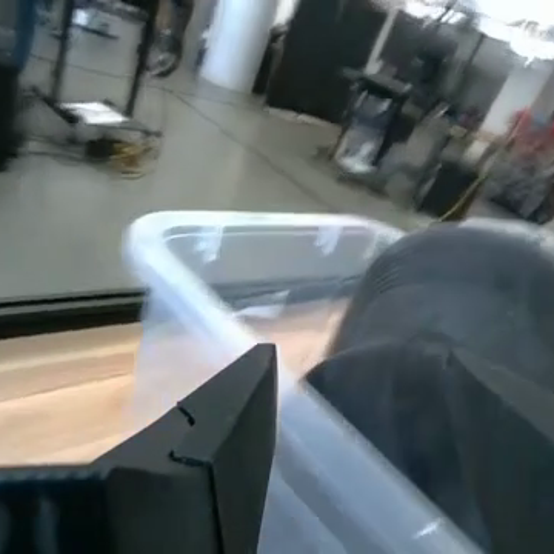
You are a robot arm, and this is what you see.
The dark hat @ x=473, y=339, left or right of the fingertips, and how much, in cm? right: 5.8 cm
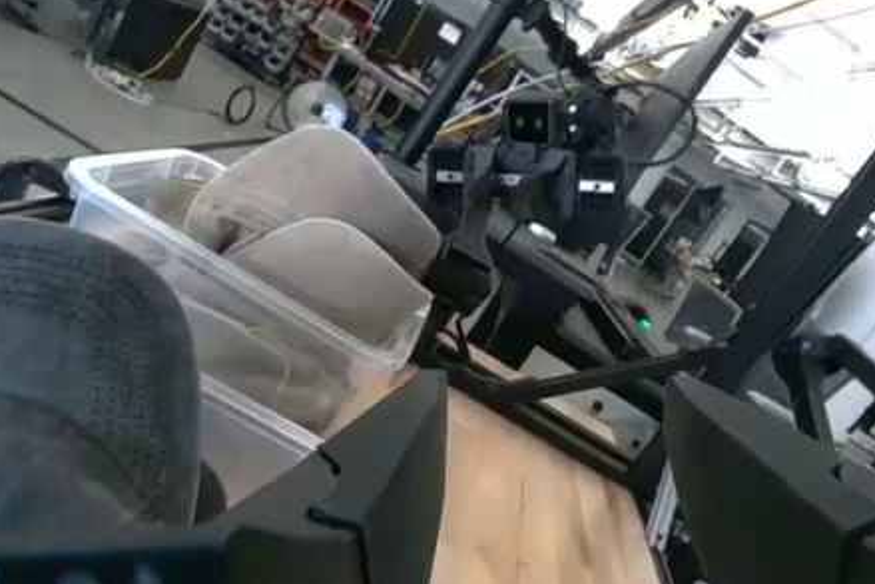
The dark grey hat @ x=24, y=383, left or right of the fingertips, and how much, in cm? left: 18.3 cm
